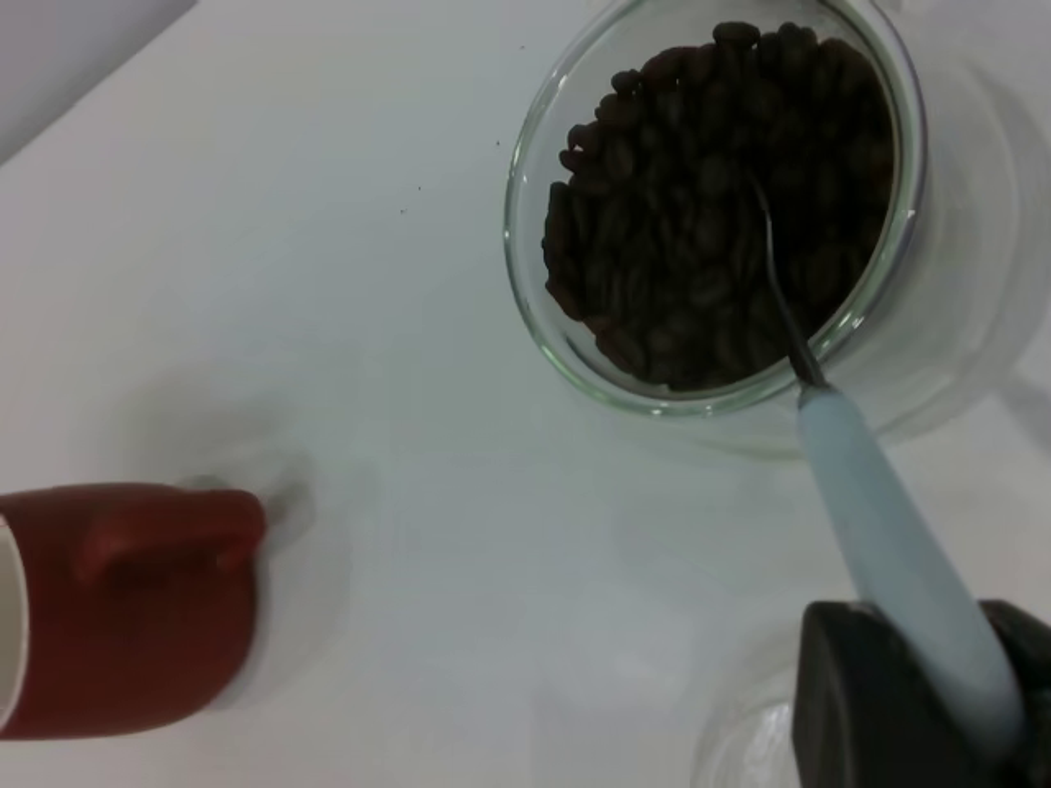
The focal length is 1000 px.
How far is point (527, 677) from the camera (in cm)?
29.9
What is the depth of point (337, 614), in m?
0.353
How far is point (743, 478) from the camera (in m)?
0.260
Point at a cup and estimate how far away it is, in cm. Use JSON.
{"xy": [128, 578], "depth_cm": 33.4}
